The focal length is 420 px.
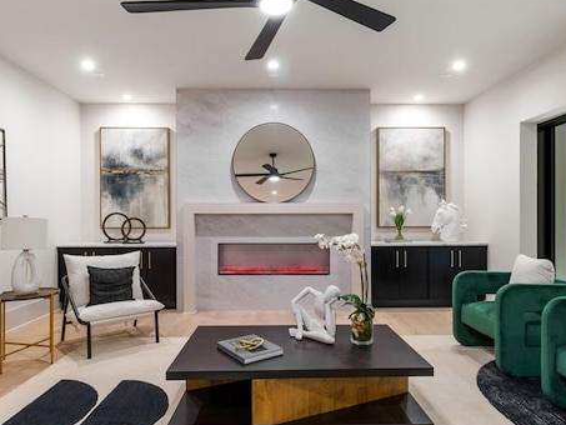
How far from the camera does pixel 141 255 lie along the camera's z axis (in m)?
5.24

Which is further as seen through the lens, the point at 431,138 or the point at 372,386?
the point at 431,138

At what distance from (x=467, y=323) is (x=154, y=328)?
3089 millimetres

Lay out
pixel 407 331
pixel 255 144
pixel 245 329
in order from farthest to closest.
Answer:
pixel 255 144 > pixel 407 331 > pixel 245 329

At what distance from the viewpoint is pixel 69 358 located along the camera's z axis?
11.3 feet

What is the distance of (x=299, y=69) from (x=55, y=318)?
3.95 metres

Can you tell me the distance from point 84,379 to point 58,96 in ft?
12.3

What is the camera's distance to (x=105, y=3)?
10.5 ft

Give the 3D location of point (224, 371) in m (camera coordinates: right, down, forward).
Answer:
(-0.30, 0.82, 2.14)

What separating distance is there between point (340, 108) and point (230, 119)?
1392 mm

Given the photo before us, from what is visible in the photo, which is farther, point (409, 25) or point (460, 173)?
point (460, 173)

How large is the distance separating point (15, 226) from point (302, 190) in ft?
10.4

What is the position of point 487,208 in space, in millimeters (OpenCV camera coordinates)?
(2569, -49, 5351)

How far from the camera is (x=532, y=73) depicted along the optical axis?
14.4 feet

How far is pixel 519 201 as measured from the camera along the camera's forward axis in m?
4.66

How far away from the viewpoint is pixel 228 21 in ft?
11.5

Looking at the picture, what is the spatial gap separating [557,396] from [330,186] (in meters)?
3.41

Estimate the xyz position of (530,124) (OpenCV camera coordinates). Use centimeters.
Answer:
(267, -95, 465)

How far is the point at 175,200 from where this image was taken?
5879mm

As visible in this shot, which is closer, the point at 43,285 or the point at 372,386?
the point at 372,386

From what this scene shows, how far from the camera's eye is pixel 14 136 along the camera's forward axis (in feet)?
14.5

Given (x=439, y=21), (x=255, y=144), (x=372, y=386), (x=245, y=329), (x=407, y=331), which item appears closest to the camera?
(x=372, y=386)

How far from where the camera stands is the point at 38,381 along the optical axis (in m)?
2.95
